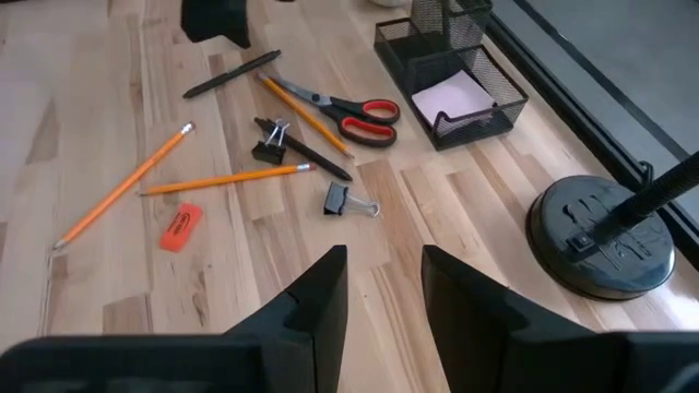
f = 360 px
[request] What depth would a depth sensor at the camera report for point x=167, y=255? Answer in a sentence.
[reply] Point x=167, y=255 sits about 0.334 m away.
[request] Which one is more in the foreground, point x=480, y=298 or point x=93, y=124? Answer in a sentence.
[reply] It's point x=480, y=298.
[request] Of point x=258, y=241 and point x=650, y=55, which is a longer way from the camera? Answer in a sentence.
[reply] Point x=650, y=55 is more distant.
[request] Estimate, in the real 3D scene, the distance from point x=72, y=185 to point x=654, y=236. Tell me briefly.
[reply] 0.582 m or so.
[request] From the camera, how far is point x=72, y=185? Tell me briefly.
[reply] About 0.370 m.
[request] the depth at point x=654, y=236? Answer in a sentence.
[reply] The depth is 0.329 m.
